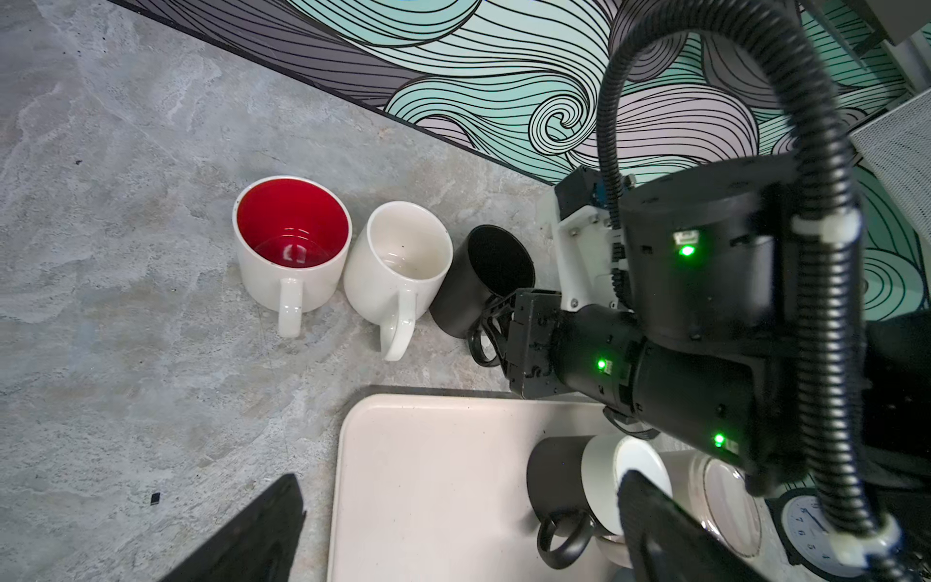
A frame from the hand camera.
If you flipped this picture across its vertical axis, on which side of the red-lined mug at [292, 225] would the black mug at [499, 259] be: left or right?
Left.

If the photo is rotated 180 degrees, on which side of the black mug at [499, 259] does the red-lined mug at [292, 225] appear, right or left?
Right.

